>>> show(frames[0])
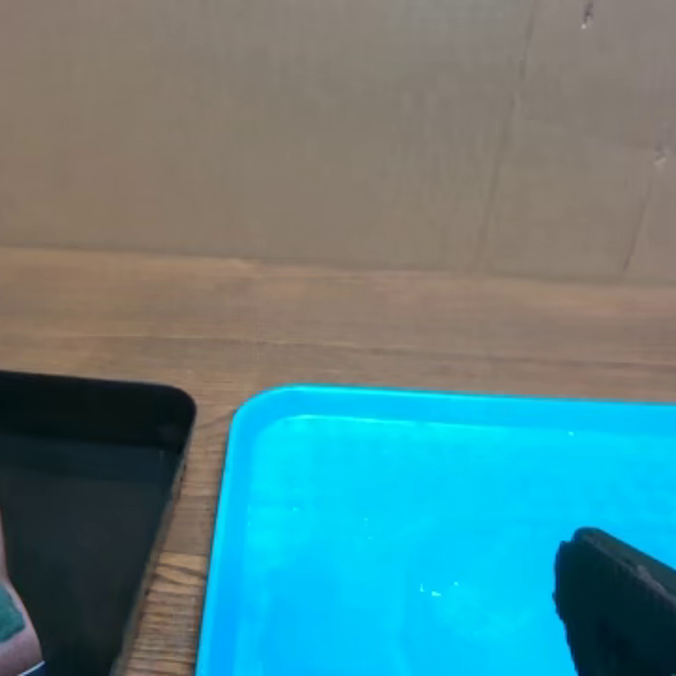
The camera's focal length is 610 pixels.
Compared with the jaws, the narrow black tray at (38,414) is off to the left.
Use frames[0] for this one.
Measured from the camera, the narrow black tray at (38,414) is 36.6 centimeters away.
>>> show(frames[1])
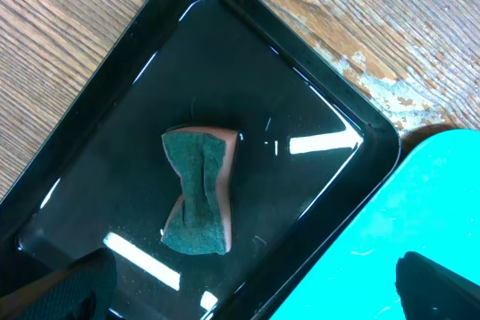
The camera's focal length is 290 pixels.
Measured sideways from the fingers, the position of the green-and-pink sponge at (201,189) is 4.0 centimeters left.
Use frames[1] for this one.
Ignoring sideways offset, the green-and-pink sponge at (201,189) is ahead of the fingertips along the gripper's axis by 10.8 centimeters.
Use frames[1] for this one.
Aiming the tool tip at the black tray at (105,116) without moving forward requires 11.5 centimeters left and 0.7 centimeters up.
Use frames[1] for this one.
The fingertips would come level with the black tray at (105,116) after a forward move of 14.0 centimeters.
